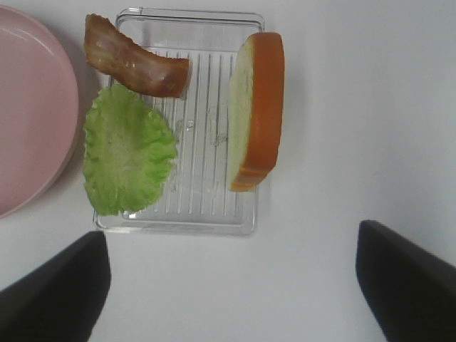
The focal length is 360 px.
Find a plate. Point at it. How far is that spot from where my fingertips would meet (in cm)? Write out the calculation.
Where the fingertips would meet: pixel (228, 250), depth: about 12.0 cm
Plate: pixel (38, 87), depth: about 35.0 cm
Forward = object depth - fingertip depth = 35.0 - 12.0 = 23.0 cm
Right of the fingertips: about -18.4 cm
Down from the fingertips: about -10.0 cm
Distance = sqrt(forward^2 + right^2 + down^2) = sqrt(23.0^2 + (-18.4)^2 + (-10.0)^2) = 31.1 cm
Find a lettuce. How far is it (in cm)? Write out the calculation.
Pixel: (130, 153)
Edges: (130, 90), (130, 210)
Apparent span = 210 - 90 = 120 px
Physical span: about 11.0 cm
Distance from the camera = focal length * physical span / apparent span = 360 * 11.0 / 120 = 33.0 cm
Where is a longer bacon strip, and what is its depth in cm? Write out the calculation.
Pixel: (146, 73)
Edges: (85, 37), (184, 87)
Apparent span = sqrt((184 - 85)^2 + (87 - 37)^2) = 111 px
Physical span: about 10.0 cm
Distance from the camera = focal length * physical span / apparent span = 360 * 10.0 / 111 = 32.4 cm
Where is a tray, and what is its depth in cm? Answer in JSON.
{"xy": [197, 204], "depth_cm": 34.0}
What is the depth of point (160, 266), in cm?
33.2
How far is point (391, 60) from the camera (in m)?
0.364
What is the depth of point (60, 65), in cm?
35.1
